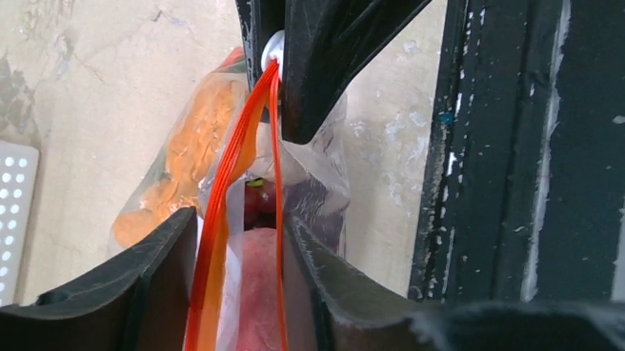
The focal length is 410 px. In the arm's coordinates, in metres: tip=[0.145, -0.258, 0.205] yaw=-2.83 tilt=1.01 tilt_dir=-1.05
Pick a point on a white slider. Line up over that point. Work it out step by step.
White slider: pixel (273, 46)
Where the gripper would land: (238, 217)
Gap right in the image ≈ 0.020 m
Gap up in the image ≈ 0.052 m
Image right, in the arm's axes = (cos(yaw), sin(yaw)) = (cos(-2.83), sin(-2.83)) = (-0.952, -0.307)
Image up, in the arm's axes = (-sin(yaw), cos(yaw)) = (0.307, -0.952)
Move = gap right · image right + gap up · image up = 0.020 · (-0.952, -0.307) + 0.052 · (0.307, -0.952) = (-0.003, -0.056) m
Target = tip + move = (0.145, -0.258) + (-0.003, -0.056) = (0.142, -0.314) m
Length of the move = √((-0.003)² + (-0.056)²) = 0.056 m
Lined up before moving (within 0.02 m)? 0.056 ≥ 0.02, so no
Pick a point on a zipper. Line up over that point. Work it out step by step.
Zipper: pixel (231, 166)
Where the gripper would land: (238, 217)
Gap right in the image ≈ 0.006 m
Gap up in the image ≈ 0.016 m
Image right, in the arm's axes = (cos(yaw), sin(yaw)) = (cos(-2.83), sin(-2.83)) = (-0.952, -0.307)
Image up, in the arm's axes = (-sin(yaw), cos(yaw)) = (0.307, -0.952)
Move = gap right · image right + gap up · image up = 0.006 · (-0.952, -0.307) + 0.016 · (0.307, -0.952) = (-0.001, -0.017) m
Target = tip + move = (0.145, -0.258) + (-0.001, -0.017) = (0.144, -0.275) m
Length of the move = √((-0.001)² + (-0.017)²) = 0.017 m
Lined up before moving (within 0.02 m)? 0.017 < 0.02, so yes
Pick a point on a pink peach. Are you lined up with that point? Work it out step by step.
Pink peach: pixel (254, 300)
Where the gripper would land: (238, 217)
Gap right in the image ≈ -0.003 m
Gap up in the image ≈ -0.036 m
Image right, in the arm's axes = (cos(yaw), sin(yaw)) = (cos(-2.83), sin(-2.83)) = (-0.952, -0.307)
Image up, in the arm's axes = (-sin(yaw), cos(yaw)) = (0.307, -0.952)
Move = gap right · image right + gap up · image up = -0.003 · (-0.952, -0.307) + (-0.036) · (0.307, -0.952) = (-0.008, 0.035) m
Target = tip + move = (0.145, -0.258) + (-0.008, 0.035) = (0.137, -0.223) m
Length of the move = √((-0.008)² + 0.035²) = 0.036 m
Lined up (within 0.02 m)? 0.036 ≥ 0.02, so no
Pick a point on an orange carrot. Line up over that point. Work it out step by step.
Orange carrot: pixel (197, 143)
Where the gripper would land: (238, 217)
Gap right in the image ≈ -0.053 m
Gap up in the image ≈ 0.039 m
Image right, in the arm's axes = (cos(yaw), sin(yaw)) = (cos(-2.83), sin(-2.83)) = (-0.952, -0.307)
Image up, in the arm's axes = (-sin(yaw), cos(yaw)) = (0.307, -0.952)
Move = gap right · image right + gap up · image up = -0.053 · (-0.952, -0.307) + 0.039 · (0.307, -0.952) = (0.062, -0.021) m
Target = tip + move = (0.145, -0.258) + (0.062, -0.021) = (0.207, -0.279) m
Length of the move = √(0.062² + (-0.021)²) = 0.065 m
Lined up before moving (within 0.02 m)? 0.065 ≥ 0.02, so no
